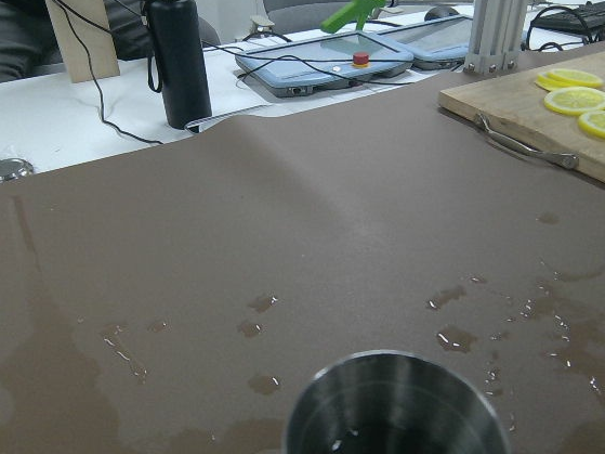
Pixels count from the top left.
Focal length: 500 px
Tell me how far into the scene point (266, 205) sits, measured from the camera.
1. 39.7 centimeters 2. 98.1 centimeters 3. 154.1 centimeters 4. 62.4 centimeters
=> 1.
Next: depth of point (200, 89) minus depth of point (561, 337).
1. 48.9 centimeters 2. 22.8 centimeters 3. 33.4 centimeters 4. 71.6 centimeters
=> 1.
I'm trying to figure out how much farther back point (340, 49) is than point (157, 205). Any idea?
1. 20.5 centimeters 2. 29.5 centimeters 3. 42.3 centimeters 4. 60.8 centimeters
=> 4.
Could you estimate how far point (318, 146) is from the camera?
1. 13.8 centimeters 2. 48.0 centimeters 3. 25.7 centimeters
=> 2.
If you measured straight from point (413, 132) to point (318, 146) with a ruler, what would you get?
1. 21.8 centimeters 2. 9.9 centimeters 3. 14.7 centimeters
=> 2.
